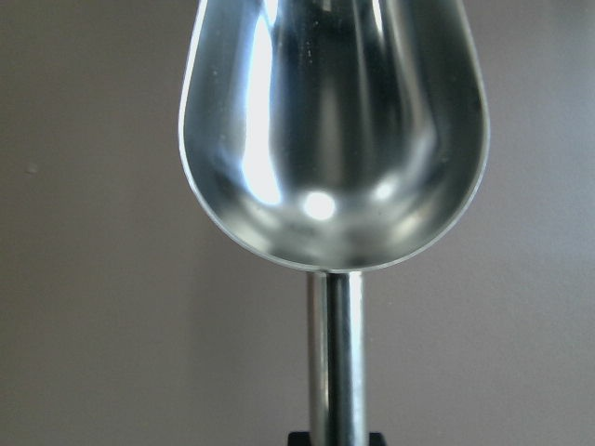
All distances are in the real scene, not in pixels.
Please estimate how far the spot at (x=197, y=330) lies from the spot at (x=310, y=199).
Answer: 17.8 centimetres
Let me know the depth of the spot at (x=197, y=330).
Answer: 27.8 centimetres
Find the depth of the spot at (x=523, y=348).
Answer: 30.0 centimetres
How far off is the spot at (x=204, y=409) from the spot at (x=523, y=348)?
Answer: 22.1 centimetres
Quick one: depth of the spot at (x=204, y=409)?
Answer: 27.7 centimetres
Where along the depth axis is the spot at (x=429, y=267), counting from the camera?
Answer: 29.5 centimetres
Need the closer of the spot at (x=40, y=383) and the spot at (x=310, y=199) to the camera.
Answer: The spot at (x=310, y=199)
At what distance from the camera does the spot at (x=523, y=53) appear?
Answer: 30.6 centimetres
